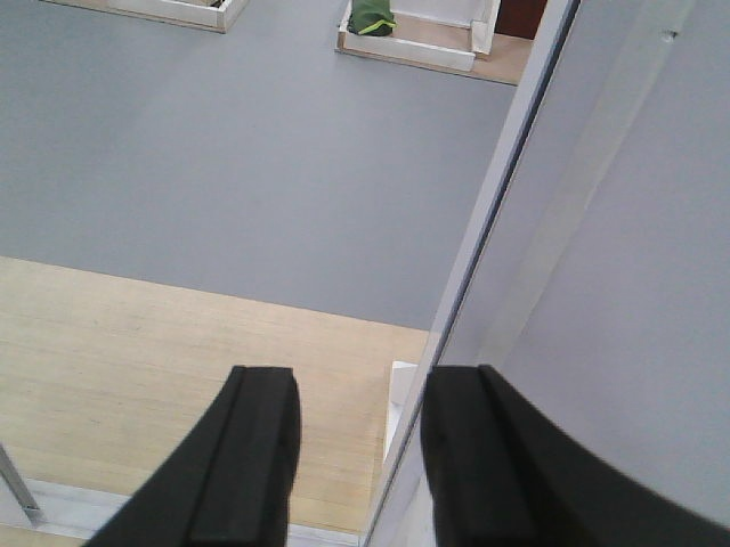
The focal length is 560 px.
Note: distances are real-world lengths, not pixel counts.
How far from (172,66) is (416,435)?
2.018 meters

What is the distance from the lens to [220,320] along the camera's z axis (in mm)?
1354

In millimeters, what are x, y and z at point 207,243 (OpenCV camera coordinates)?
(-427, -32, 1540)

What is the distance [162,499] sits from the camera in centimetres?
7.7

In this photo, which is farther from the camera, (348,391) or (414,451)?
(348,391)

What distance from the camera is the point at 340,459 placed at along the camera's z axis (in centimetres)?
114.4

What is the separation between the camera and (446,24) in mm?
2880

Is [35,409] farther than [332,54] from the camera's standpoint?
No

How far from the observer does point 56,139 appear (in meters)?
1.781

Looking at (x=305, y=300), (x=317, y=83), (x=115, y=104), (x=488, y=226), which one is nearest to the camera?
(x=488, y=226)

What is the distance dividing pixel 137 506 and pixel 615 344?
383 mm

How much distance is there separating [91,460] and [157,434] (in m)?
0.122

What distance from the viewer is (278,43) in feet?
8.166

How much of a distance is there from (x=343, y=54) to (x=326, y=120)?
572 mm

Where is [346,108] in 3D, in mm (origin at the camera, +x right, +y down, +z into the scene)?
(-68, -563, 2168)

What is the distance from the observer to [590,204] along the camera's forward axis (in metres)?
0.402

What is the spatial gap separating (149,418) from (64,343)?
284 mm

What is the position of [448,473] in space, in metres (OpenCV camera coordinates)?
(0.013, 0.034, 0.089)

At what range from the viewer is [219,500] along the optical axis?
0.078m

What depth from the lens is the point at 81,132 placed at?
5.993 feet

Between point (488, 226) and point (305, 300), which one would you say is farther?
point (305, 300)

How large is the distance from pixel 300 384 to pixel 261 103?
1228 mm

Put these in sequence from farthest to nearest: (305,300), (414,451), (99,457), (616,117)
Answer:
(305,300) > (99,457) > (414,451) > (616,117)
